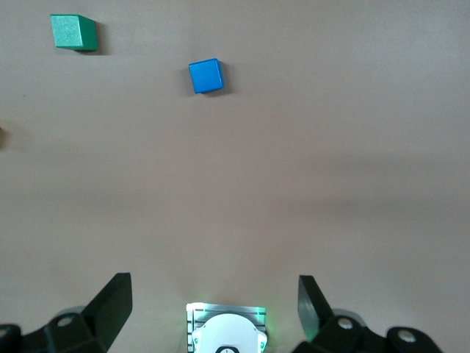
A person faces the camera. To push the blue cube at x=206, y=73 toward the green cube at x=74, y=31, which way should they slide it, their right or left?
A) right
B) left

A

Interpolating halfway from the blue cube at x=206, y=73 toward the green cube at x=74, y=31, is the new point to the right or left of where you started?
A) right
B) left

B

